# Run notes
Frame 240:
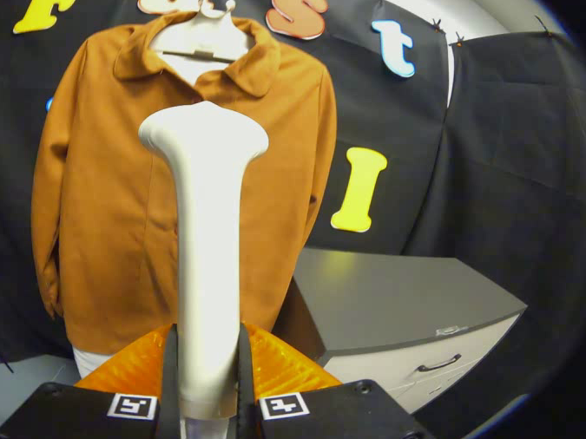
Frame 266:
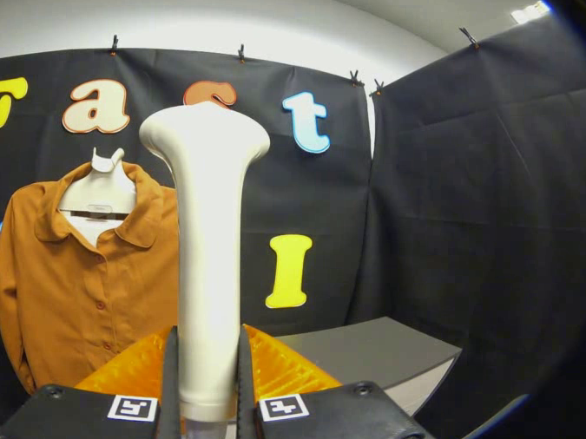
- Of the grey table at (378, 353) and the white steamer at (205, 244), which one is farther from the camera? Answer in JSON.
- {"value": "grey table"}
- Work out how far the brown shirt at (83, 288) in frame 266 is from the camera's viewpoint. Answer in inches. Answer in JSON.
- {"value_in": 14.2}
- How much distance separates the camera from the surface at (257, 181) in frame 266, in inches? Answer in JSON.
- {"value_in": 37.8}
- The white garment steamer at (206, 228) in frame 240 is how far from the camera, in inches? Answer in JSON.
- {"value_in": 4.8}
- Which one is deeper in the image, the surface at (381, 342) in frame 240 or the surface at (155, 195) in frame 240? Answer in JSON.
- {"value": "surface at (155, 195) in frame 240"}
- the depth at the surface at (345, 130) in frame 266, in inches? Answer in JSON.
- {"value_in": 44.0}
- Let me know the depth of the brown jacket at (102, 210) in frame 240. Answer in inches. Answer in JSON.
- {"value_in": 12.4}
